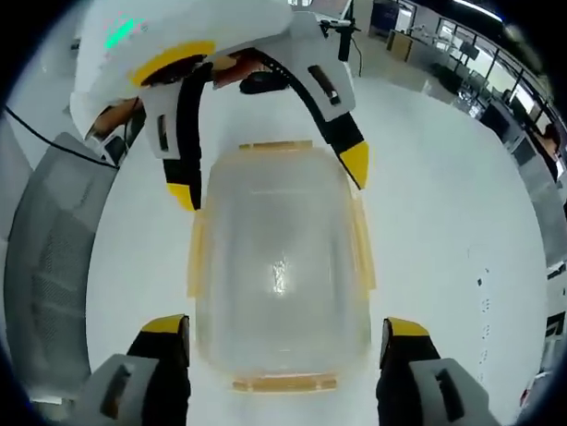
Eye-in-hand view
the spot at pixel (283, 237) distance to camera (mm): 195
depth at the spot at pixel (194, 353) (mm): 141
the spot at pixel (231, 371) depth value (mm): 134
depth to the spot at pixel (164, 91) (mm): 81
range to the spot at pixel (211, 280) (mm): 177
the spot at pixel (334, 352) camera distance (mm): 141
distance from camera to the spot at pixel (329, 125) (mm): 102
